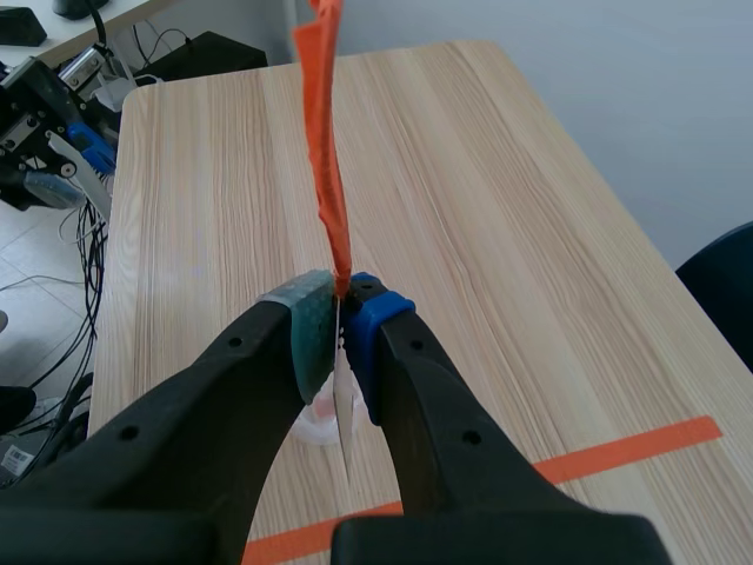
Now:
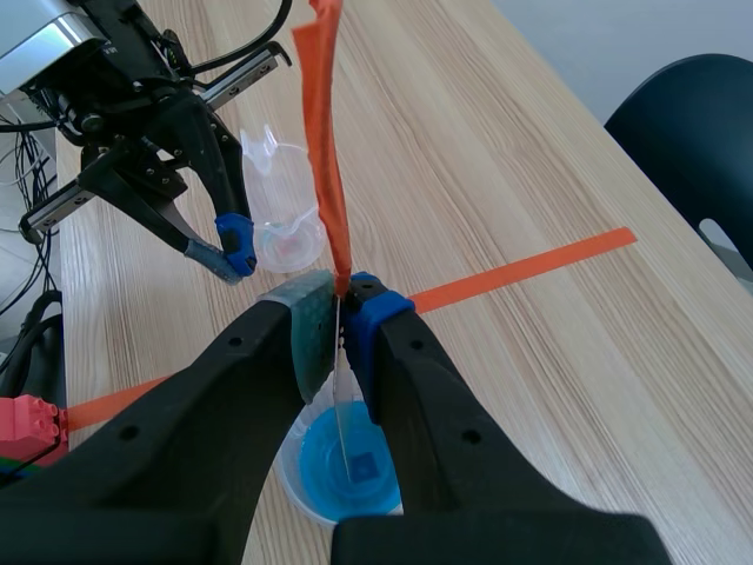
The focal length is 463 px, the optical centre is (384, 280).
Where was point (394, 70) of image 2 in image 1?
[453, 196]
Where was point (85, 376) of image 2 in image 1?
hidden
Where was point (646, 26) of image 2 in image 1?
[723, 138]
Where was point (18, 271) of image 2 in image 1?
[68, 323]
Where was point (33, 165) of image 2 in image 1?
[93, 227]
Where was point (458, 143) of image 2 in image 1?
[518, 290]
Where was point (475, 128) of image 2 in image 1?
[538, 274]
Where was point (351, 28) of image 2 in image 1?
[411, 146]
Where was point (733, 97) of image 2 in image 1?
out of view
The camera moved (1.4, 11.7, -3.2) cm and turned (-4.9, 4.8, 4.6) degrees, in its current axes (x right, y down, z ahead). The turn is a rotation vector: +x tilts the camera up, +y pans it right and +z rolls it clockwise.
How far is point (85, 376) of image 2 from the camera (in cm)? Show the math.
Match in image 1: hidden, so can't triangulate
Estimated depth: about 38.6 cm
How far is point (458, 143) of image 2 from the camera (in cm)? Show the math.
Match in image 1: (518, 290)
Lens distortion: small
Corrected for the turn = (518, 290) rotated by (4.9, -4.8, -4.6) degrees = (476, 242)
Parallax in y = 242 - 143 = 99 px
Pixels from centre = 242 - 280 = -38 px
Depth = (focal length * move down - pixels from centre * move ahead) / parallax = (463 * 11.7 - (-38) * (-3.2)) / 99 = (5417.1 - 121.6) / 99 = 5295.5 / 99 = 53.5 cm
